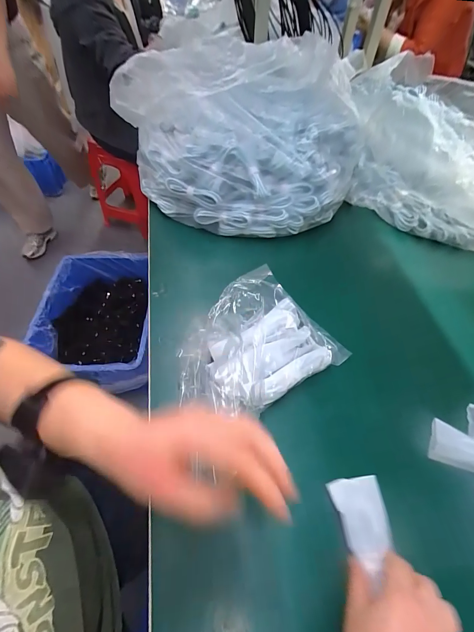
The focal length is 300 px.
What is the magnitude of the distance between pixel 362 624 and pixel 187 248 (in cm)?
61.4

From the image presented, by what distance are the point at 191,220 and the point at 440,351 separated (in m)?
0.668

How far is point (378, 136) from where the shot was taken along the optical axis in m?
0.638

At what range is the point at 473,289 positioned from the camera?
67.0 centimetres

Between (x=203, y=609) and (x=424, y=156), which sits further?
(x=424, y=156)

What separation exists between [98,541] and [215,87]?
74.0cm

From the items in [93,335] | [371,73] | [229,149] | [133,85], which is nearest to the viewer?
[229,149]

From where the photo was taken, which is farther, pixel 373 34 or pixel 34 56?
pixel 34 56

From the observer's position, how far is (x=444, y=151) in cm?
55.7

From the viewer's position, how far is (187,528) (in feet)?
1.191

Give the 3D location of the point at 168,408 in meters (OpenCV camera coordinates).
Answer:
(-0.057, 0.078, 0.254)

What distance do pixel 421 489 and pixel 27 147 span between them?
2373mm

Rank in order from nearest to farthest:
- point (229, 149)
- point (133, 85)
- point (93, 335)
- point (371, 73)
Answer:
1. point (229, 149)
2. point (133, 85)
3. point (371, 73)
4. point (93, 335)

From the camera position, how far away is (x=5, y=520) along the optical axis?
24.2 centimetres

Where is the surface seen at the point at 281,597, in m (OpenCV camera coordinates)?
(0.048, 0.304, 0.328)

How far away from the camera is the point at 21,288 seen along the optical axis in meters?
1.931

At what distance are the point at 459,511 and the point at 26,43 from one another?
6.798 feet

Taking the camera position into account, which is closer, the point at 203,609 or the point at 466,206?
the point at 203,609

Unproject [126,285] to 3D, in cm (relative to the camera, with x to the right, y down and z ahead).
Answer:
(-47.8, -13.2, 130.4)

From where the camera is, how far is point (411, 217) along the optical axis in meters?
0.619

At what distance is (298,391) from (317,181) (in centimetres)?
55.7

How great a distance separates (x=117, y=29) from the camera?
3.444ft

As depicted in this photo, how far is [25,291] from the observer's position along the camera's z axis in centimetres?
194.4
